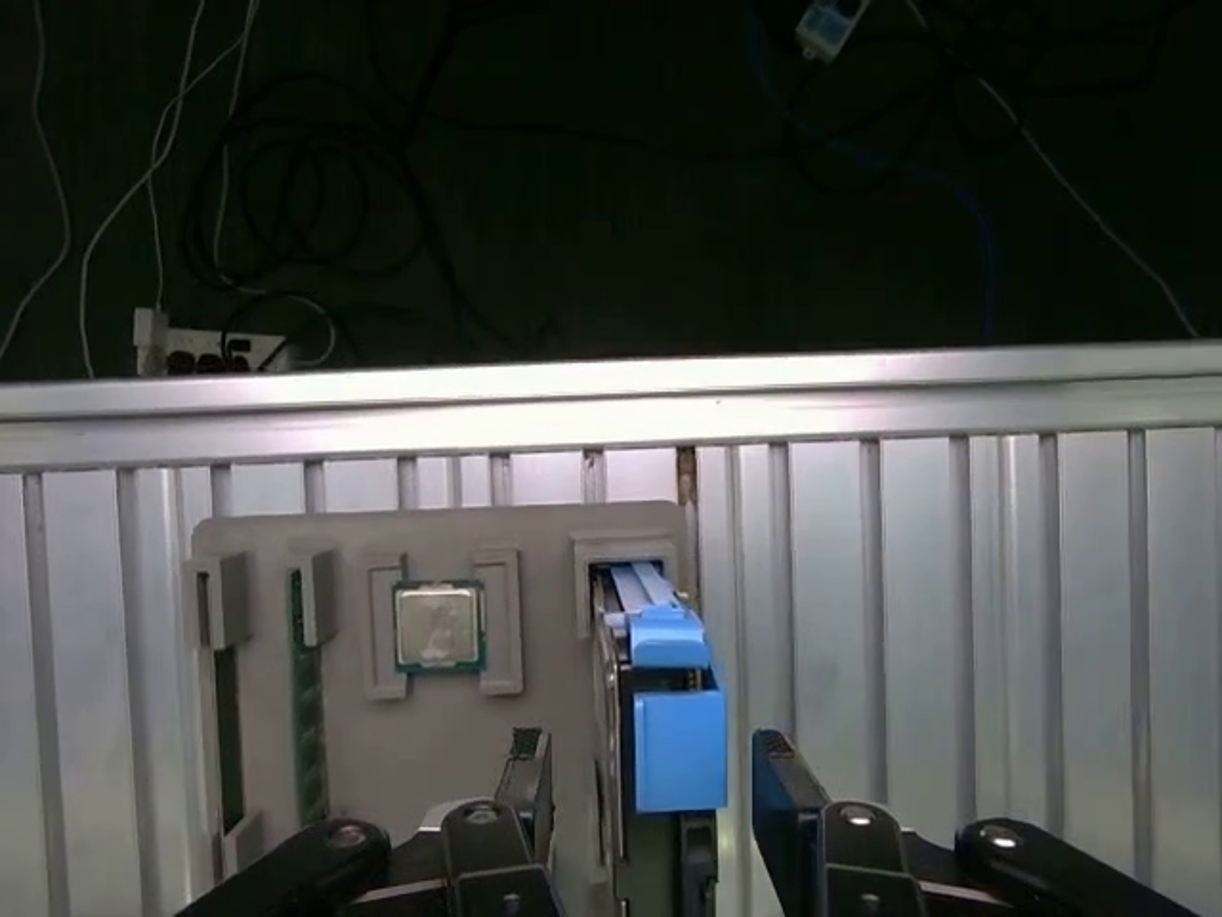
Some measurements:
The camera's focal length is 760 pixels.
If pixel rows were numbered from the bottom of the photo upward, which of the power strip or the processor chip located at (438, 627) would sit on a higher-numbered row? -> The power strip.
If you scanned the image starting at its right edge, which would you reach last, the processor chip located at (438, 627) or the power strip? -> The power strip.
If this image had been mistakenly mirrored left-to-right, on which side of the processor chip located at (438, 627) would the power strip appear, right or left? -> Right.
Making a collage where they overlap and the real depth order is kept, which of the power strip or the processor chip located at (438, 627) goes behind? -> The power strip.
